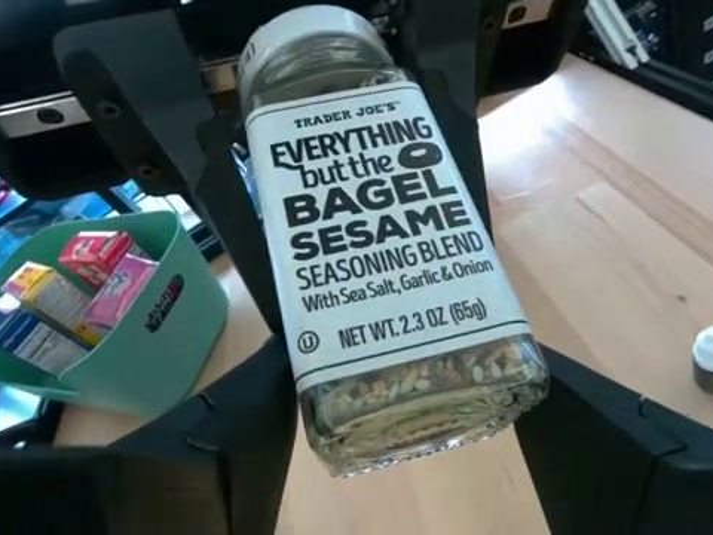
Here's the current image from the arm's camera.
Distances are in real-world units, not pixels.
| distance between the spot at (354,430) and the spot at (694,393) | 26.9 cm |
| the spot at (300,381) distance to camera | 8.2 cm |
| real distance the spot at (443,431) to the spot at (594,323) | 27.5 cm |
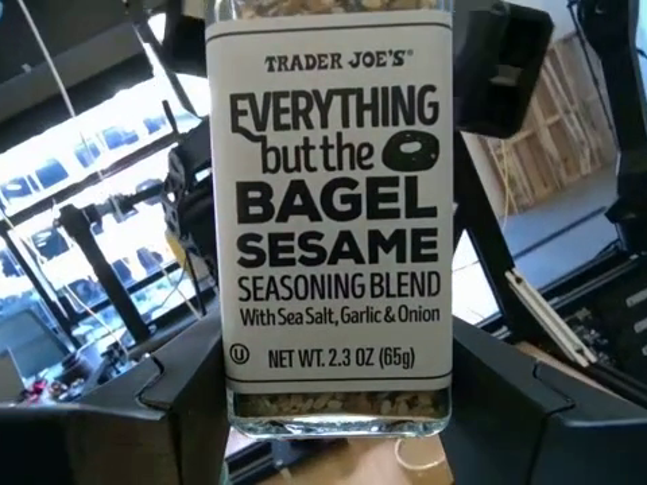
| distance between the spot at (450,240) and the spot at (643,357) | 80.2 cm |
| the spot at (219,93) distance to camera | 7.5 cm |
| real distance the spot at (219,93) to the spot at (360,171) | 2.8 cm |
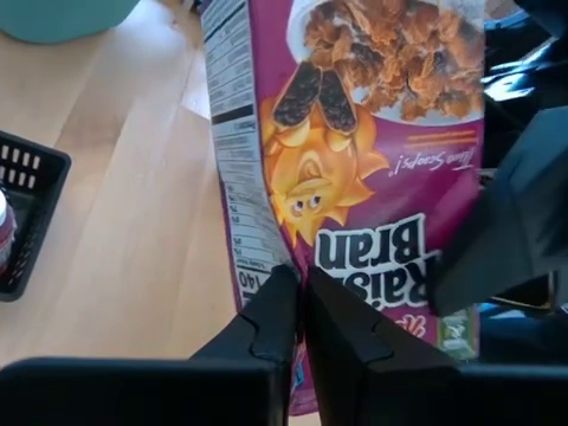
| distance between the spot at (262,221) and the spot at (27,26) | 36.1 cm |
| the spot at (27,26) distance to camera | 33.0 cm |
| real distance the spot at (463,150) to the spot at (155,336) | 27.9 cm |
